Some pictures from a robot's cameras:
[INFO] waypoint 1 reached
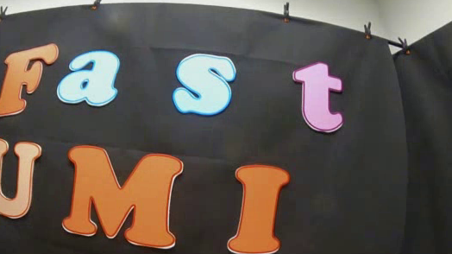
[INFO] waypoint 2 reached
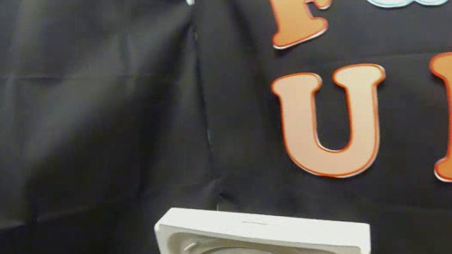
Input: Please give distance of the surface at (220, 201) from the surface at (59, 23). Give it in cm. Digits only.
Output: 95.5
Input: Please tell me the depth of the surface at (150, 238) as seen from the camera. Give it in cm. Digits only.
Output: 84.9
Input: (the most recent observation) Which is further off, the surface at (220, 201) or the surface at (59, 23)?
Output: surface at (220, 201)
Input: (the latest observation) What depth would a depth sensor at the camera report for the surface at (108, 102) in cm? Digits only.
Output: 81.7
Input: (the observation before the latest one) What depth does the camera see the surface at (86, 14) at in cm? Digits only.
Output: 101.2
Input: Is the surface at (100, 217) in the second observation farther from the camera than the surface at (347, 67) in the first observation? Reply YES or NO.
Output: NO
